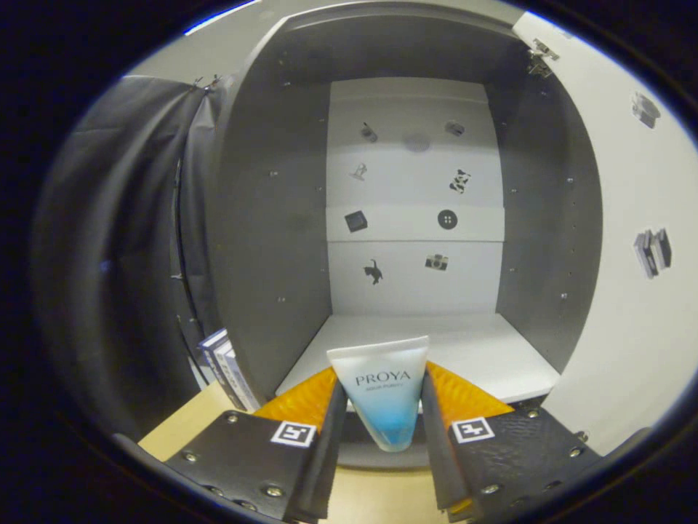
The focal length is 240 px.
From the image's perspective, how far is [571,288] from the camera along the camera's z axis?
0.07 m

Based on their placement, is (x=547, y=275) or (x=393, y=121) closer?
(x=547, y=275)

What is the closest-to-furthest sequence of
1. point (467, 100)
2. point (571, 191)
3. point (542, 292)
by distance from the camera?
point (571, 191), point (542, 292), point (467, 100)

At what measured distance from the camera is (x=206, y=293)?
28.4cm

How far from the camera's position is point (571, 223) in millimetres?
76

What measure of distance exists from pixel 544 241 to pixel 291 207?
0.470 ft

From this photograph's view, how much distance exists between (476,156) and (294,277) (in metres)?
0.17

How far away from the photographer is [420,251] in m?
0.17

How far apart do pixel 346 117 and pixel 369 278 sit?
15.4cm

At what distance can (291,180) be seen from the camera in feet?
0.40

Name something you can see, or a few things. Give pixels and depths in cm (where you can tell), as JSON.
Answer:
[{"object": "white-and-blue tube", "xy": [382, 393]}, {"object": "cabinet door", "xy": [640, 306]}, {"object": "open cabinet", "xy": [466, 349], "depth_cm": 11.7}]

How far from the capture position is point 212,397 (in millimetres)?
214

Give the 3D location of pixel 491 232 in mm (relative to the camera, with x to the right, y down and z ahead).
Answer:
(106, -27, 156)

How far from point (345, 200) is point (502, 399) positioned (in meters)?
0.17

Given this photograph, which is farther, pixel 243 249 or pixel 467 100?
pixel 467 100

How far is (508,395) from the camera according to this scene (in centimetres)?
7.0

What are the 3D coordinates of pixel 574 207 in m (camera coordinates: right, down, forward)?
(0.104, -0.032, 0.072)

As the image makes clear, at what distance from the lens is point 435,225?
164mm
